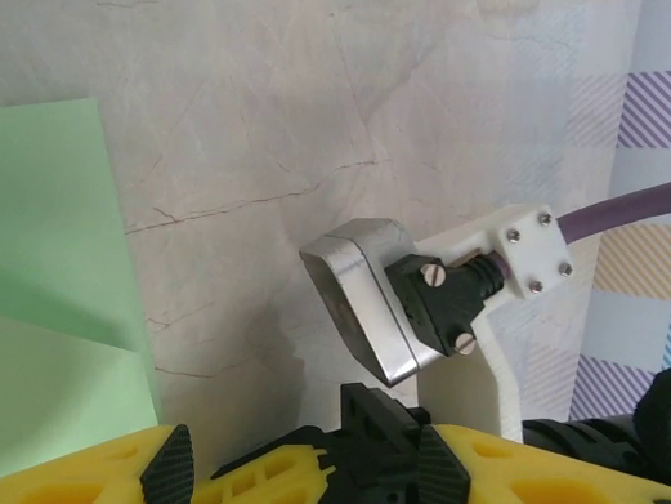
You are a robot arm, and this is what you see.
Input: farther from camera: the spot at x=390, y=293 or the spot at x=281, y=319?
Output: I think the spot at x=281, y=319.
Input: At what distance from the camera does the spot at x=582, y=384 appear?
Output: Somewhere near 663 millimetres.
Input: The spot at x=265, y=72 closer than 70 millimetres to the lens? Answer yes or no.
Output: No
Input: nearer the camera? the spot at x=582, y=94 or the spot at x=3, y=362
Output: The closer one is the spot at x=3, y=362.
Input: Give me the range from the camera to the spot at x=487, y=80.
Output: It's 284 millimetres away.
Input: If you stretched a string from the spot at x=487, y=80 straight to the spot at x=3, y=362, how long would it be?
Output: Close to 265 millimetres.
